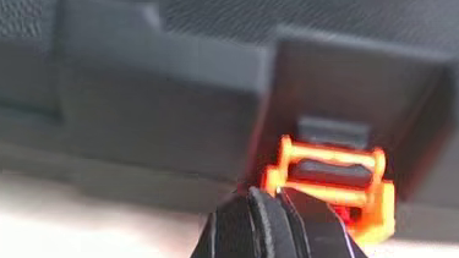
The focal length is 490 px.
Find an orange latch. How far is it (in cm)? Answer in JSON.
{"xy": [366, 209], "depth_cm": 10.4}
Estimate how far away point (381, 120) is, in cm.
10.3
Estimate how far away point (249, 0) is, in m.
0.09
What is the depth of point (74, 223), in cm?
12.7
